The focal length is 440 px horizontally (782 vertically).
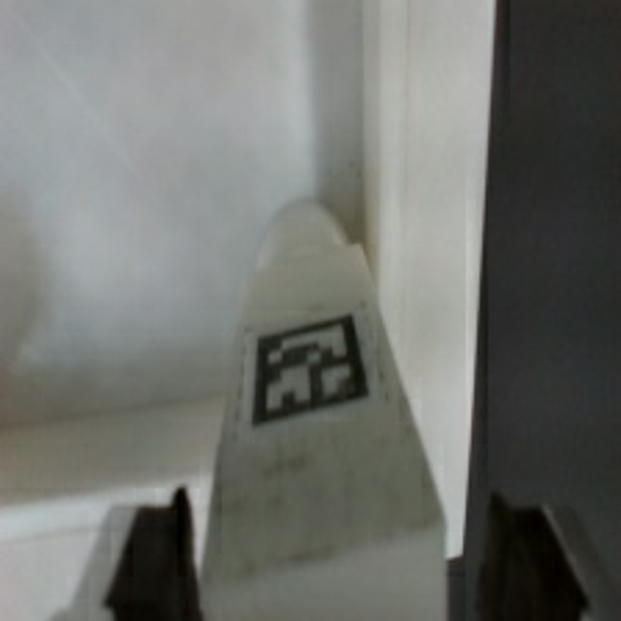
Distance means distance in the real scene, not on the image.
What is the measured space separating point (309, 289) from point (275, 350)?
0.018 m

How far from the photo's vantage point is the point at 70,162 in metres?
0.130

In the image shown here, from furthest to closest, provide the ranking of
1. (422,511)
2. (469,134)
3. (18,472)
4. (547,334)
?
1. (547,334)
2. (18,472)
3. (469,134)
4. (422,511)

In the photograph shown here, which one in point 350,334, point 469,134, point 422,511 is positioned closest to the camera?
point 422,511

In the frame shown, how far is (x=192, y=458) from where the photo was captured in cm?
12.8

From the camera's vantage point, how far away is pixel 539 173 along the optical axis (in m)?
0.143

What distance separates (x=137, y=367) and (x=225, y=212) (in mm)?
42

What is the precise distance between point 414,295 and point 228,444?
0.214 ft

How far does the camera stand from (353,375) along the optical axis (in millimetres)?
78

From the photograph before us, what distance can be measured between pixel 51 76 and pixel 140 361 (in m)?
0.054

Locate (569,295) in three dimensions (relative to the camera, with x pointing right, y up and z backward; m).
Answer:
(0.089, 0.002, -0.153)

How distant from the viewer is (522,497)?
0.561ft

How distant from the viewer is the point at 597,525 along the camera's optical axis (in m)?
0.177

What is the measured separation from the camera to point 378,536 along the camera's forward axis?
56 millimetres

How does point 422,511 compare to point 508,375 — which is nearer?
point 422,511

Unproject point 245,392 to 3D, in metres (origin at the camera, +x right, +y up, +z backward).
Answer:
(-0.013, -0.009, -0.079)

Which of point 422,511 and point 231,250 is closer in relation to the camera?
point 422,511

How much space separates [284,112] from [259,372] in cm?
6.2

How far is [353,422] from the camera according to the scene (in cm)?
7.0

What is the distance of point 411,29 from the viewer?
0.342 feet

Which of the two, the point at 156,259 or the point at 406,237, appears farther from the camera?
the point at 156,259

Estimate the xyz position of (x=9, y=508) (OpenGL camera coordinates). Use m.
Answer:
(-0.087, -0.032, -0.124)

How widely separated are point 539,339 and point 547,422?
21 millimetres
